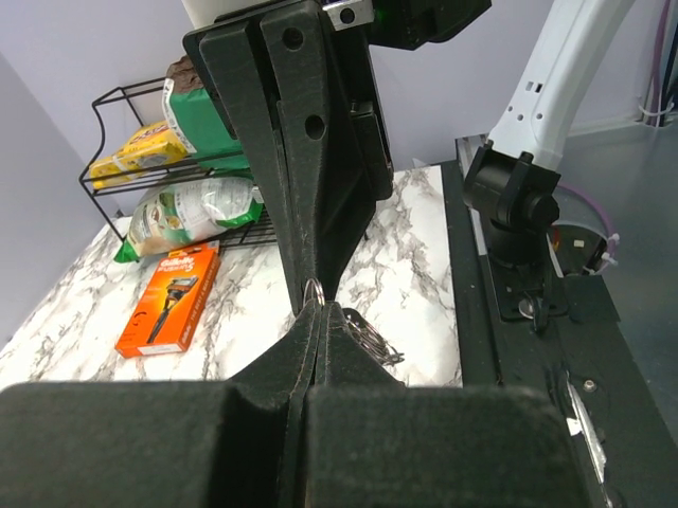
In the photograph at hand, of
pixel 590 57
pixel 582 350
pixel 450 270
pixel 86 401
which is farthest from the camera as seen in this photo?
pixel 450 270

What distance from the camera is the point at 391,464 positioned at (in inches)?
1.18

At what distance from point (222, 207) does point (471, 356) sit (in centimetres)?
41.6

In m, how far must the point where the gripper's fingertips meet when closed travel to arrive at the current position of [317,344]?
0.05

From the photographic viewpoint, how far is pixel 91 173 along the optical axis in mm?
630

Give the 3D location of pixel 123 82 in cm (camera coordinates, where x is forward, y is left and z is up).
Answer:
(73.7, 39.2, 31.8)

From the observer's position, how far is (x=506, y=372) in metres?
0.42

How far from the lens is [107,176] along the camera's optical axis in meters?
0.63

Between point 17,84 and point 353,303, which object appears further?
point 17,84

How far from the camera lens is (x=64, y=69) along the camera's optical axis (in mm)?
732

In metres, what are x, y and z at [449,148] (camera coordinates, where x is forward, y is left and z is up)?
(0.763, -0.199, 0.204)

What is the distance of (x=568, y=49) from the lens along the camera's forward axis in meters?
0.36

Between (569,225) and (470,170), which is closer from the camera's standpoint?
(470,170)

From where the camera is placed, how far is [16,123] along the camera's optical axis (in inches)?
28.84

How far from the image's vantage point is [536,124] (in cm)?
39.0

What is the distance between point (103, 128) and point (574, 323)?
83.8cm

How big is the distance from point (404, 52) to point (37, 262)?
2.418 ft

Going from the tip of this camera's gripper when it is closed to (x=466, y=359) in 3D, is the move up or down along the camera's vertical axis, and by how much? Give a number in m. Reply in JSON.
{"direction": "down", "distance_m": 0.088}

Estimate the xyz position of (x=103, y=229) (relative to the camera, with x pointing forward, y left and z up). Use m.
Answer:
(0.876, 0.508, 0.064)

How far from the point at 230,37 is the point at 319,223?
0.08 metres

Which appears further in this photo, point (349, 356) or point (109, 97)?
point (109, 97)

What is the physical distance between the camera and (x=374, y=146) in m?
0.20

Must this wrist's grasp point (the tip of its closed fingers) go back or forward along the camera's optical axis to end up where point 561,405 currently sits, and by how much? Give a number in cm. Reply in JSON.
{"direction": "forward", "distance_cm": 23.0}

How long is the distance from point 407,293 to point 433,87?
375 millimetres

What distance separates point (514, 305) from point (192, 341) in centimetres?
41.3

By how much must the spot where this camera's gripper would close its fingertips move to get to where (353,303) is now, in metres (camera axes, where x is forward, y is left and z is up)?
(0.388, -0.021, -0.038)

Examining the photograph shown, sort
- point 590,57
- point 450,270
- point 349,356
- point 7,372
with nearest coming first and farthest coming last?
point 349,356
point 590,57
point 450,270
point 7,372
